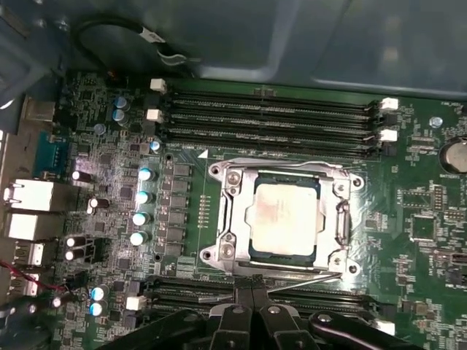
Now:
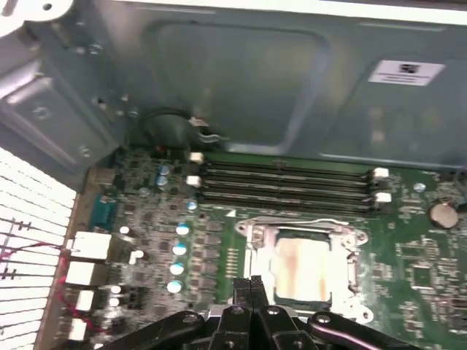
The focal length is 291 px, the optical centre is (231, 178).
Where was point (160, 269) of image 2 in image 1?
[122, 218]
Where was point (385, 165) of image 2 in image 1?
[396, 94]
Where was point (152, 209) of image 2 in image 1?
[110, 150]
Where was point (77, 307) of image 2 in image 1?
[29, 261]
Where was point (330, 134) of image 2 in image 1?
[326, 52]
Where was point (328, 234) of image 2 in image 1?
[318, 179]
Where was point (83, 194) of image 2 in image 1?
[17, 133]
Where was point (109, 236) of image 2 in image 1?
[52, 184]
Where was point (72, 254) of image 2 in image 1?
[13, 205]
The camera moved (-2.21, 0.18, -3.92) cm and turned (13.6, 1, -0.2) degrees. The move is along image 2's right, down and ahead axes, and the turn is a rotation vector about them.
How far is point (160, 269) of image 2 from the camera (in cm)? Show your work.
In image 1: (122, 218)
Lens distortion: small
With the camera's turn undone = (122, 218) rotated by (-13.6, -1, 0.2) degrees = (109, 292)
Disparity in x = 109 - 160 = -51 px
Pixels from centre = 109 - 231 = -122 px
Depth = (focal length * move right - pixels from centre * move ahead) / disparity = (291 * (-2.21) - (-122) * (-3.92)) / (-51) = (-643.11 - 478.24) / (-51) = -1121.35 / (-51) = 22.0 cm
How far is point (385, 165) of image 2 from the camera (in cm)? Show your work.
In image 1: (396, 94)
Lens distortion: small
With the camera's turn undone = (396, 94) rotated by (-13.6, -1, 0.2) degrees = (383, 166)
Disparity in x = 383 - 385 = -2 px, too small to triangulate
Depth: about 24.6 cm
